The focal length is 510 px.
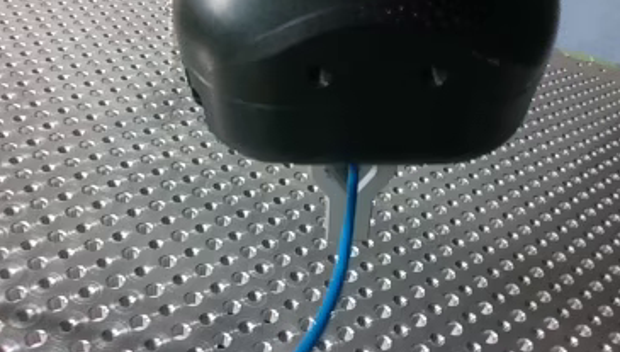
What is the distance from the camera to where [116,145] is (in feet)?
1.128

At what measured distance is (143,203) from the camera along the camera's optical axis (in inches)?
12.11

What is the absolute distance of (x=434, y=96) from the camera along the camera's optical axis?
0.083m

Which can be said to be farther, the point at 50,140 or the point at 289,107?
the point at 50,140

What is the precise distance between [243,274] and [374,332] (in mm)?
77

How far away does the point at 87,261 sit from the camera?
268 mm

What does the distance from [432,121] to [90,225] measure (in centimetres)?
24.8

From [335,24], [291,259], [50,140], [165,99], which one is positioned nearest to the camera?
[335,24]

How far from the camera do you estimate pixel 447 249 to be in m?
0.331

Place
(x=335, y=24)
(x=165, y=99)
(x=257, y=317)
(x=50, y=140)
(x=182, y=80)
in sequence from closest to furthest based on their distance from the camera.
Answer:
(x=335, y=24) → (x=257, y=317) → (x=50, y=140) → (x=165, y=99) → (x=182, y=80)

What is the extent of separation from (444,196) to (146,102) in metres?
0.230

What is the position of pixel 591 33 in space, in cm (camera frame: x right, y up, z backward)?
(44.9, 22.7, -83.7)

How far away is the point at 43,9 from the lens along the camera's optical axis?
1.537 feet

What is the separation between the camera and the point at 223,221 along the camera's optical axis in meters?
0.312

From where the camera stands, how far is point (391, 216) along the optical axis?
1.123 feet

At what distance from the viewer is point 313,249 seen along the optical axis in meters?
0.305

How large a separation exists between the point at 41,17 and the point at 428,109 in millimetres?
466

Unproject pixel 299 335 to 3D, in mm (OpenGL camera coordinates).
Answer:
(-5, -81, -257)

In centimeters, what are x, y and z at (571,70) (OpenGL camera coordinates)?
(30.2, 12.1, -60.7)

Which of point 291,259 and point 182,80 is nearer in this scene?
point 291,259

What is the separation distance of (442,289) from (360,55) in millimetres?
249

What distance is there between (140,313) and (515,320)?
0.206 metres

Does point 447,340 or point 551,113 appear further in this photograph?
point 551,113
